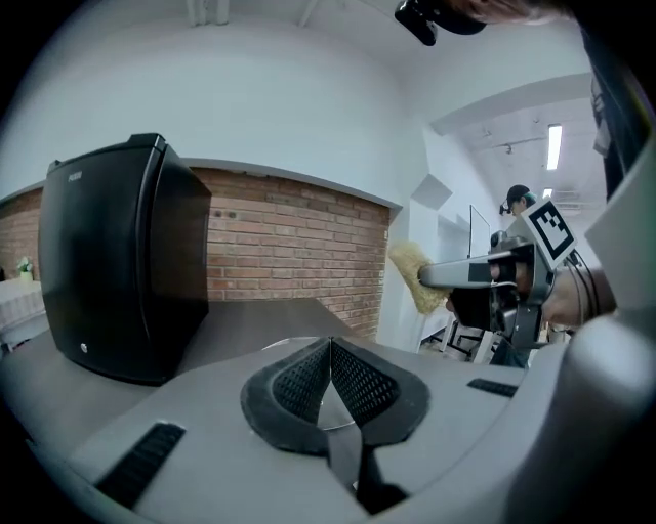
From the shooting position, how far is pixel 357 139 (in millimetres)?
822

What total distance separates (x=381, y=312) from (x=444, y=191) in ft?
3.623

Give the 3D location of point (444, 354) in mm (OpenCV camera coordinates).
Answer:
(1311, 1079, 1343)

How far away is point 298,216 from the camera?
850mm

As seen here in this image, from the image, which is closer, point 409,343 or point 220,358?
point 220,358

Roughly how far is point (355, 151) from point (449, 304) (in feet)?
3.193

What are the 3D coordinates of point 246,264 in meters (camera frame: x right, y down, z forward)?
(-0.424, 0.025, 0.744)

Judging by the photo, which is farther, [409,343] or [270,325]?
[409,343]

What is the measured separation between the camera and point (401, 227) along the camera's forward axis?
106.6 cm

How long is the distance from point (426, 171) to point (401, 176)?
211mm

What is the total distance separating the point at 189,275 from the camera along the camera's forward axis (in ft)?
1.149

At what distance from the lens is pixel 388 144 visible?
0.952 m

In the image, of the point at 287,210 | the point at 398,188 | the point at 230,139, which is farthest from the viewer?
the point at 398,188

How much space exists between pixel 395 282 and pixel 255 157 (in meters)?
1.166

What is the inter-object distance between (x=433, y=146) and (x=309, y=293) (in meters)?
1.382

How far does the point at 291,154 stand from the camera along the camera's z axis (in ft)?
2.168

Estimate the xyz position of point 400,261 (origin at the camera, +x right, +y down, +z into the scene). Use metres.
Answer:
(0.091, 0.002, 0.185)

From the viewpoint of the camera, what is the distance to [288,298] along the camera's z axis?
0.857 m

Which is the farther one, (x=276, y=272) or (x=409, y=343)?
(x=409, y=343)

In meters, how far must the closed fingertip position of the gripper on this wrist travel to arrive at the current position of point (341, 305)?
0.956

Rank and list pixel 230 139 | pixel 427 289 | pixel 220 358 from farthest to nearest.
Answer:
pixel 230 139 → pixel 220 358 → pixel 427 289

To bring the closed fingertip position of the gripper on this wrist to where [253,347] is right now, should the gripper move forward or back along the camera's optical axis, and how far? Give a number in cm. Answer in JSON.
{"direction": "forward", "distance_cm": 28.3}

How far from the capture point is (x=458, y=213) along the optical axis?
1513 mm

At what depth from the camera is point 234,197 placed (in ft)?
2.249

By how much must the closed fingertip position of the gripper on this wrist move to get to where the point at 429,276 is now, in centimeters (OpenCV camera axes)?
(10.6, -3.4, 4.5)

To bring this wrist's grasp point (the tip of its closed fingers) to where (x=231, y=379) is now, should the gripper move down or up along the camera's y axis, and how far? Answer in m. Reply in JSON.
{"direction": "down", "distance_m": 0.214}

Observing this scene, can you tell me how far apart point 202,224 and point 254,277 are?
40.5 cm
